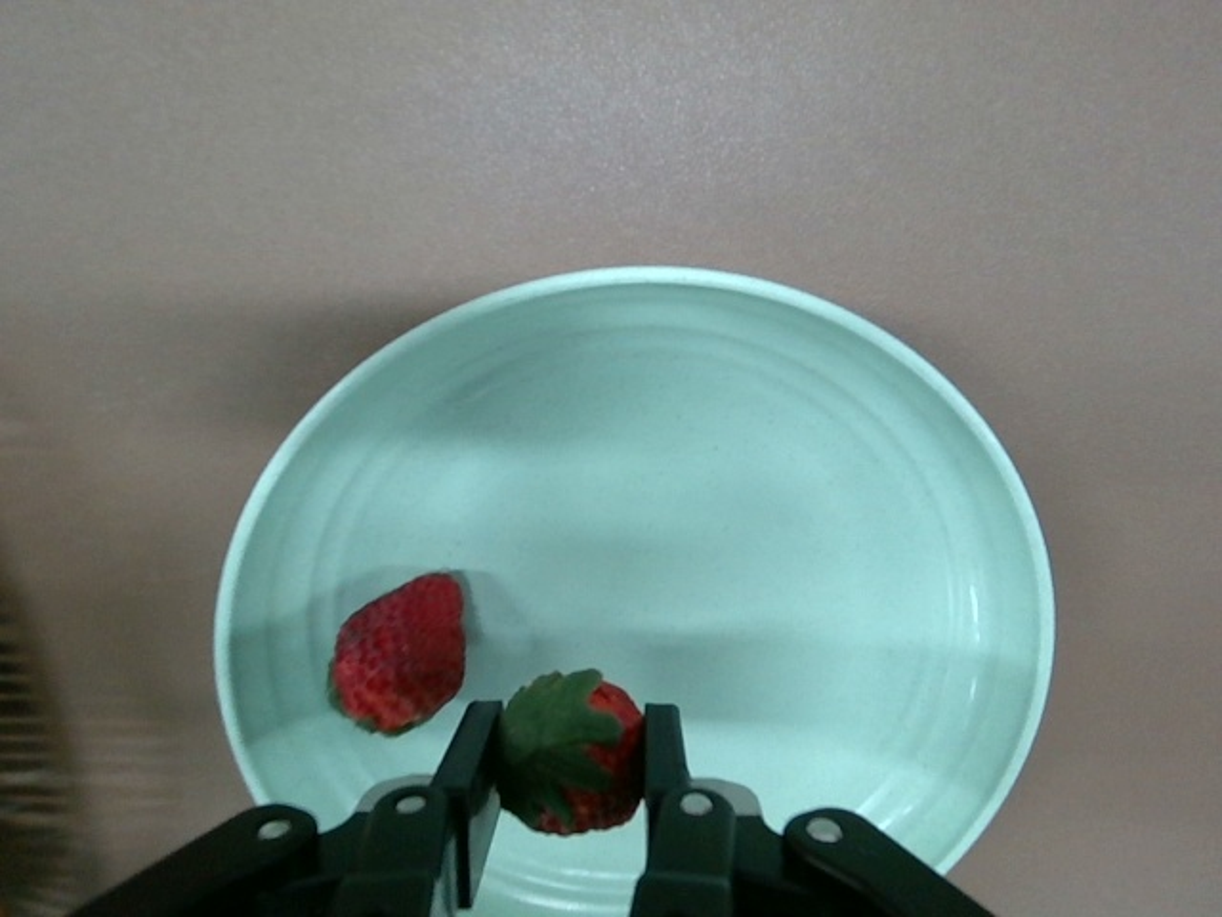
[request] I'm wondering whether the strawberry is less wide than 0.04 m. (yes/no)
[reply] yes
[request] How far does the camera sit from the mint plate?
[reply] 0.184 m
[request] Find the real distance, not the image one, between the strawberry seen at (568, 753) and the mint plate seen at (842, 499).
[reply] 0.093 m
